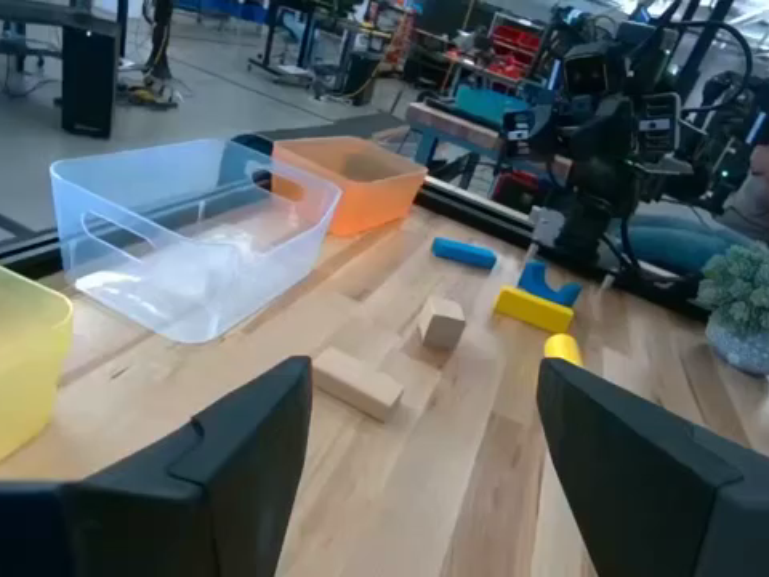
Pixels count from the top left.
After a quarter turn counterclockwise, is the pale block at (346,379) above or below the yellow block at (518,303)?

below

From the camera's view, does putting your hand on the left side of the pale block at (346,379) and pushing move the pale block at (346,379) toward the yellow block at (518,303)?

yes

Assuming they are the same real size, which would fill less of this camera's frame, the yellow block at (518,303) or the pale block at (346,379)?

the yellow block

